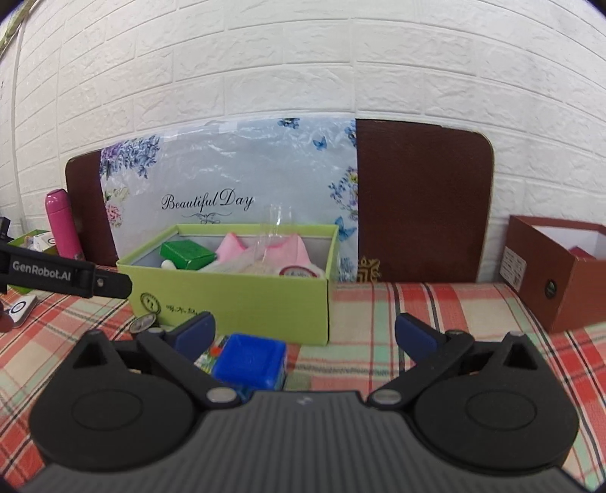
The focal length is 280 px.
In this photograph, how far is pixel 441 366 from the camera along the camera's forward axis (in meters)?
0.067

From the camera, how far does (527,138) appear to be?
0.330 metres

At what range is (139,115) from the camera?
41.9cm

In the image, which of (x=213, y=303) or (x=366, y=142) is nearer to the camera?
(x=213, y=303)

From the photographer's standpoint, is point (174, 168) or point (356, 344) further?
point (174, 168)

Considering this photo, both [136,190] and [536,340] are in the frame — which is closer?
[536,340]

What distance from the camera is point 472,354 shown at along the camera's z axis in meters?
0.074

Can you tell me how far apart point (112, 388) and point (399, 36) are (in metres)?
0.475

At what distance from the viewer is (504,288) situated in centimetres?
36.1

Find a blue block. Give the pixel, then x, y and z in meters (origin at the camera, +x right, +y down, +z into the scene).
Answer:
(250, 362), at (-0.043, 0.096, 0.214)

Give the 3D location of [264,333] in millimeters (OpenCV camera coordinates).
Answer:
(-44, 101, 309)

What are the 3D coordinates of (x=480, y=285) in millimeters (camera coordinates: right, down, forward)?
(282, 64, 382)

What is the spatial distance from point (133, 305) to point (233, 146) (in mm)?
274

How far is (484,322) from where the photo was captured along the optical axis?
30.2cm

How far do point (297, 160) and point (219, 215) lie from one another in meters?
0.154

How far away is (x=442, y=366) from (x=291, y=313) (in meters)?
0.230

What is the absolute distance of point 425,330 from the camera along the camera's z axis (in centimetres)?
10.0

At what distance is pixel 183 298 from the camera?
1.013 feet
